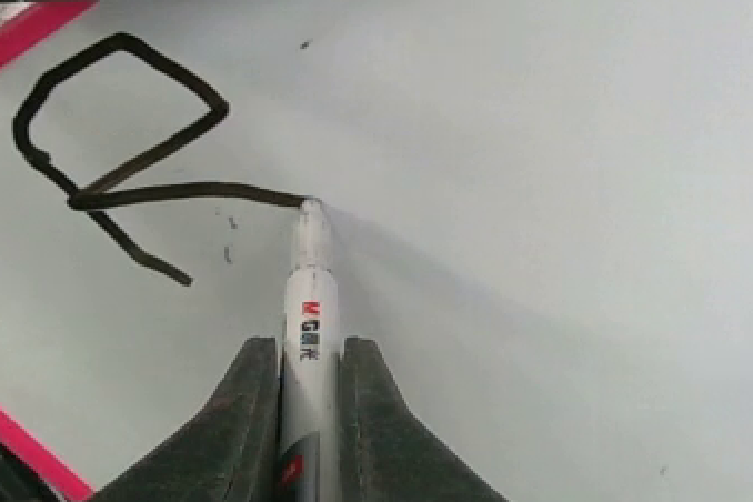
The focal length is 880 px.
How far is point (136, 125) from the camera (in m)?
0.167
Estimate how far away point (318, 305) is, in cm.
15.1
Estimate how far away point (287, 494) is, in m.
0.111
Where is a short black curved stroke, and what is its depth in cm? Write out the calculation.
Position in the image: (89, 198)
Opposite edges: (92, 218), (216, 94)
Apparent size = √((216 − 92)² + (218 − 94)²) = 175 px
Physical size ≈ 3.5 cm
Depth = focal length × physical size / apparent size = 880 × 3.5 / 175 = 17.6 cm
